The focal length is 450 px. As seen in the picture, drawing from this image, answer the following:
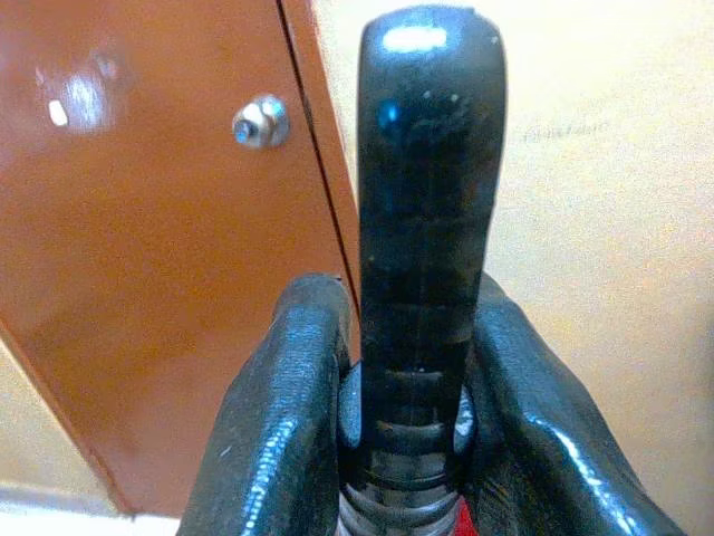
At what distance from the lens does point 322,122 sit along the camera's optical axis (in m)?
0.54

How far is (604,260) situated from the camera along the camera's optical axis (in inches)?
20.87

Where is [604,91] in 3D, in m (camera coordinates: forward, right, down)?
(0.444, 0.244, -0.167)

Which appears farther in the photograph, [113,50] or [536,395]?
[113,50]

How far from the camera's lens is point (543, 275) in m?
0.56

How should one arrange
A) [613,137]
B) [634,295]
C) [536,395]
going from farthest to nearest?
[634,295], [613,137], [536,395]

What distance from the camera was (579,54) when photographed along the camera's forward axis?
43.4 centimetres

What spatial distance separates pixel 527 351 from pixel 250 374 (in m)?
0.04

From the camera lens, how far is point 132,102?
59.8 cm

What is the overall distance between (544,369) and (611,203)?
506 millimetres

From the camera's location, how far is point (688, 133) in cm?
44.3

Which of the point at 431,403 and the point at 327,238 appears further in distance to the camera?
the point at 327,238

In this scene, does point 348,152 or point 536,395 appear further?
point 348,152

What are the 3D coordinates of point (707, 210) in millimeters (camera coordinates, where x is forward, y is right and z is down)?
(473, 369, -52)

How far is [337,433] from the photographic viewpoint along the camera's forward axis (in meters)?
0.07

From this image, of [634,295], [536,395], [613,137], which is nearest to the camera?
[536,395]

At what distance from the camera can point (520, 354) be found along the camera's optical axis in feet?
0.22

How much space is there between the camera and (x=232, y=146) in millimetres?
586

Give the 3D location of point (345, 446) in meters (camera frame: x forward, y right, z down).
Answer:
(0.070, -0.002, 0.029)

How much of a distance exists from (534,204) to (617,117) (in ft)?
0.39

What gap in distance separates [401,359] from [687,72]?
50.4cm

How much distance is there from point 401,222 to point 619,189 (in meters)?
0.52
